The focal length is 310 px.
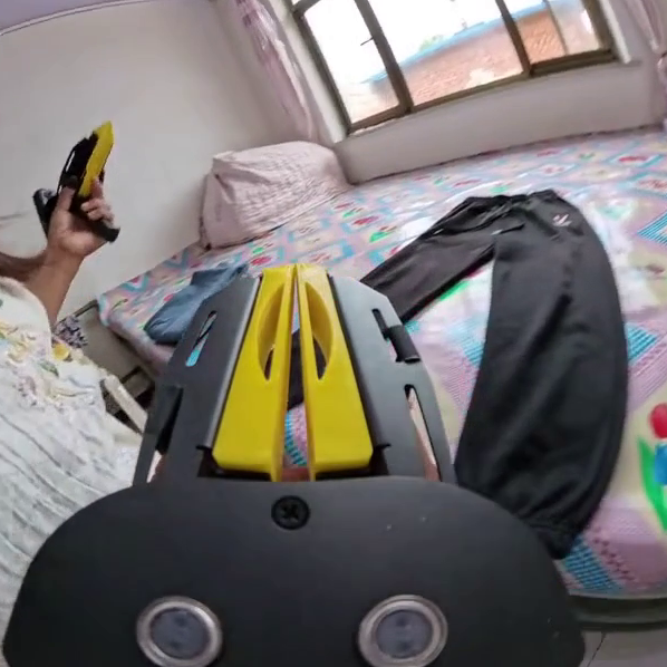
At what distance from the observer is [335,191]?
6.893 feet

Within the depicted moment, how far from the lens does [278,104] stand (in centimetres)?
205.2

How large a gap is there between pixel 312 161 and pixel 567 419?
213.7cm

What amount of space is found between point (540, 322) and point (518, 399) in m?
0.158

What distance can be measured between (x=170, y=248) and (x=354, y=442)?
227.0cm

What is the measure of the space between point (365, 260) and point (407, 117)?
1.437m

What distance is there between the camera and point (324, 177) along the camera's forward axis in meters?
2.039

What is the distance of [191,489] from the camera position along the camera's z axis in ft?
0.168

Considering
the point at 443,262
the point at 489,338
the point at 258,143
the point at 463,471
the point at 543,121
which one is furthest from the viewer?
the point at 258,143

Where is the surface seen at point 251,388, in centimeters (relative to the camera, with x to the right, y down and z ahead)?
(-2.0, 1.4, 7.5)

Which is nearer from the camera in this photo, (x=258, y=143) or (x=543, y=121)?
(x=543, y=121)

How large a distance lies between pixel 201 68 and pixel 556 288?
271.0 centimetres

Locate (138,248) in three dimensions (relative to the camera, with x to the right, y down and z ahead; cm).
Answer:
(-129.3, -52.9, 177.8)

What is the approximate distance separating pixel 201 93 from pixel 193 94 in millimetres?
69

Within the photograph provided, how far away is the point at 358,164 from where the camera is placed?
2121 mm

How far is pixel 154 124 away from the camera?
161.7 cm

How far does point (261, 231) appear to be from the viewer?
1808 millimetres

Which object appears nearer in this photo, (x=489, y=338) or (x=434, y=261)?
(x=489, y=338)

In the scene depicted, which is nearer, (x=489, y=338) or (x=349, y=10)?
(x=489, y=338)

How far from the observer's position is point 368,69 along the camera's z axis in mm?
1768

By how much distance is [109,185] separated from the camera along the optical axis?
4.978 feet

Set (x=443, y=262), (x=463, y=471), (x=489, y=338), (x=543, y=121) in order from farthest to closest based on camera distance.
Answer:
(x=543, y=121)
(x=443, y=262)
(x=489, y=338)
(x=463, y=471)

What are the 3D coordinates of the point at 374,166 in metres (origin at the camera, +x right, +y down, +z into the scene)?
(0.320, -1.200, 2.075)
